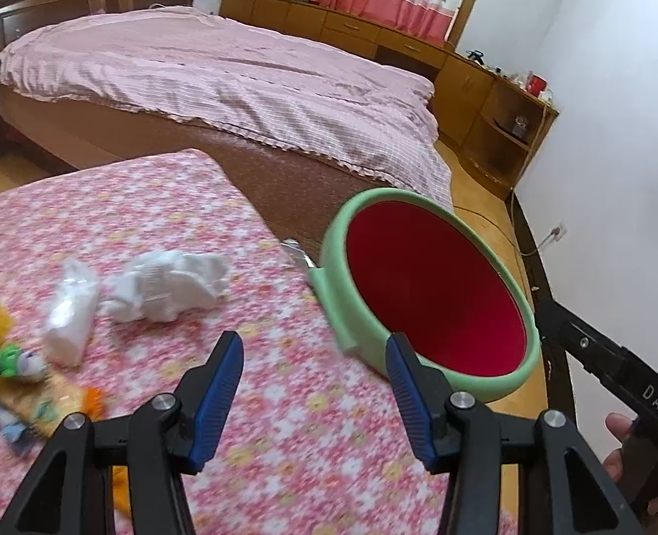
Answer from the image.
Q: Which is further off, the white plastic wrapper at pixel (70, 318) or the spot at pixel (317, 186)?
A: My answer is the spot at pixel (317, 186).
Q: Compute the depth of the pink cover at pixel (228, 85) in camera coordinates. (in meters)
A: 0.708 m, roughly.
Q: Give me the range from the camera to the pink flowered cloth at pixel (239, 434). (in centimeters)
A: Approximately 16.9 cm.
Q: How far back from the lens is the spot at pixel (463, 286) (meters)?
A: 0.399 m from the camera.
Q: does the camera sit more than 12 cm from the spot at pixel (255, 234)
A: yes
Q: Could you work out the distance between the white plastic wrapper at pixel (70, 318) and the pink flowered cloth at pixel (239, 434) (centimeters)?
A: 12.6 cm
